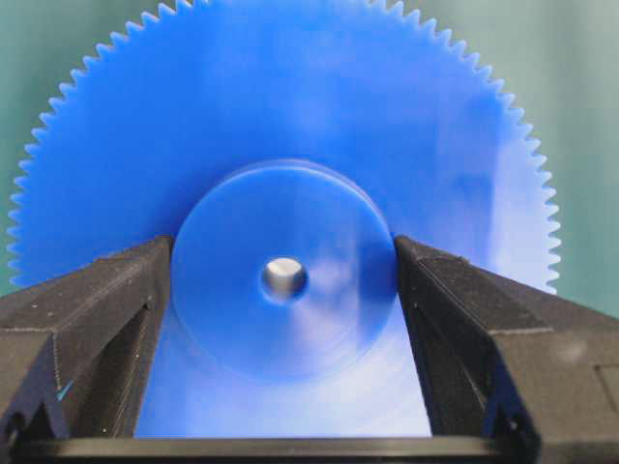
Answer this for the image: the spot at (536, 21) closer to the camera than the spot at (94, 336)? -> nope
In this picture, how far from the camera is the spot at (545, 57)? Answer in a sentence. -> The depth at the spot at (545, 57) is 31.4 centimeters.
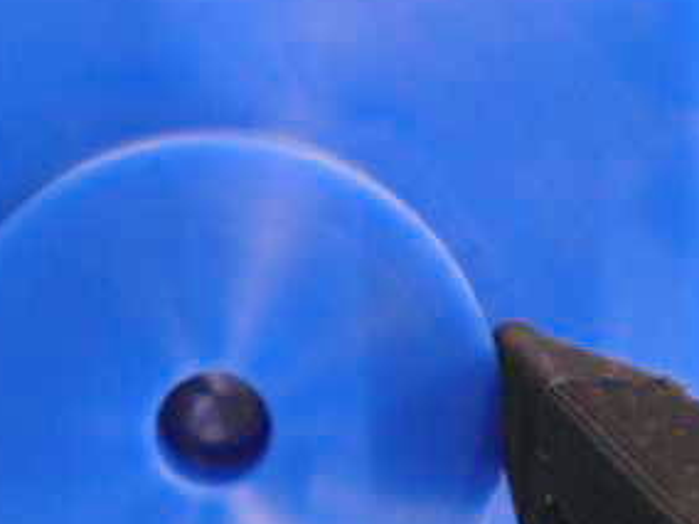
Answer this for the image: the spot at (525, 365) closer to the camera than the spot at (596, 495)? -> nope
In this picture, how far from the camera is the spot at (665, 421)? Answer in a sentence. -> The depth at the spot at (665, 421) is 12.8 centimeters.
